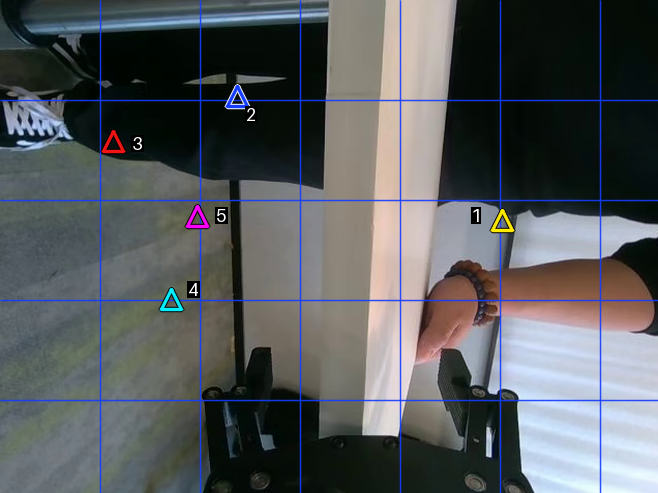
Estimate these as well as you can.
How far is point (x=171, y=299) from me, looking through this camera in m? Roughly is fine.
around 1.3 meters

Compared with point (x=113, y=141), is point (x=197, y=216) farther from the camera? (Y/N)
Y

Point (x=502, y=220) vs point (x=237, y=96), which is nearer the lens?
point (x=237, y=96)

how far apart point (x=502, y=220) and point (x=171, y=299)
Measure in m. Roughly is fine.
around 1.1 meters

